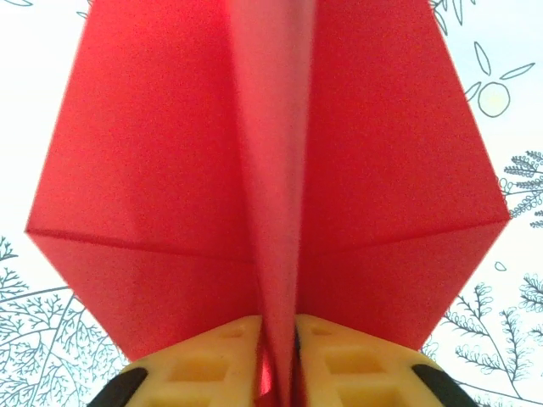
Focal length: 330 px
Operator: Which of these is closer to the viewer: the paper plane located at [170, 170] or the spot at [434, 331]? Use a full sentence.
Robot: Between the paper plane located at [170, 170] and the spot at [434, 331], the one that comes first in depth is the paper plane located at [170, 170].
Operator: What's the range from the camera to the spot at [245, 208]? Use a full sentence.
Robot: In this image, the depth of the spot at [245, 208] is roughly 8.1 cm.
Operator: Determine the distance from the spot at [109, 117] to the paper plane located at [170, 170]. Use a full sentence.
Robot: The vector from the spot at [109, 117] to the paper plane located at [170, 170] has a length of 1.9 cm.
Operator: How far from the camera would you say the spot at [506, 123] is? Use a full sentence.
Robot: As far as I can tell, the spot at [506, 123] is 9.1 cm from the camera.
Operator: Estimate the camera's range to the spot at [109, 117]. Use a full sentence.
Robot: The camera's distance to the spot at [109, 117] comes out to 7.6 cm.
